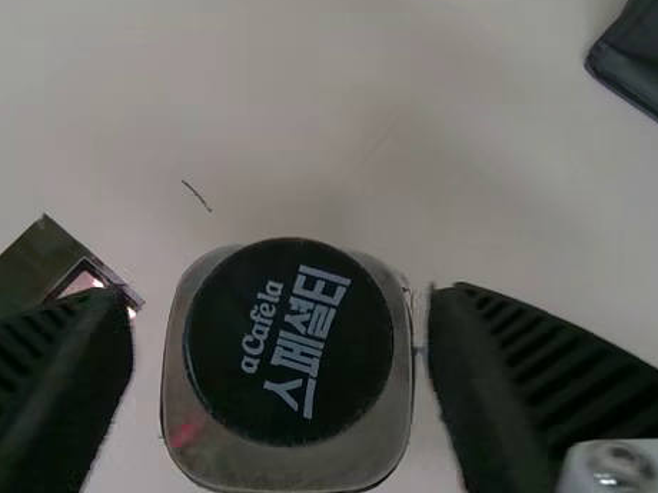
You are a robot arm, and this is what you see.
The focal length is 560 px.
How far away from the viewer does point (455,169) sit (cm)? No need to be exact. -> 30
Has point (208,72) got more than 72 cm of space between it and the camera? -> Nope.
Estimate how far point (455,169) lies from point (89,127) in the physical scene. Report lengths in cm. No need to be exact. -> 19
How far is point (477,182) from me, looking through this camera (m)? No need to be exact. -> 0.29
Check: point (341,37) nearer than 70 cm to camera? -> Yep.
